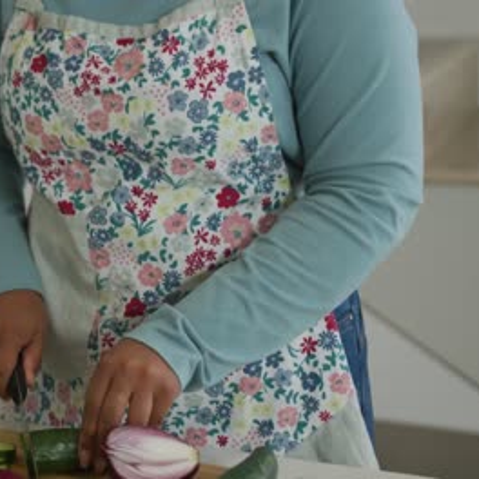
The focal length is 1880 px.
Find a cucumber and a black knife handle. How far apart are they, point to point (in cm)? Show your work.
Cucumber: at (53, 450), depth ≈ 212.3 cm
Black knife handle: at (17, 381), depth ≈ 227.3 cm
Offset in the image plane ≈ 8.3 cm
Depth offset = 227.3 - 212.3 = 15.0 cm
Total distance = √(offset in the image plane² + depth offset²) = √(8.3² + 15.0²) = 17.1 cm
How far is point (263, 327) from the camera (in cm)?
216.5
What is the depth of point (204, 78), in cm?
222.7
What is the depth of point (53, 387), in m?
2.467
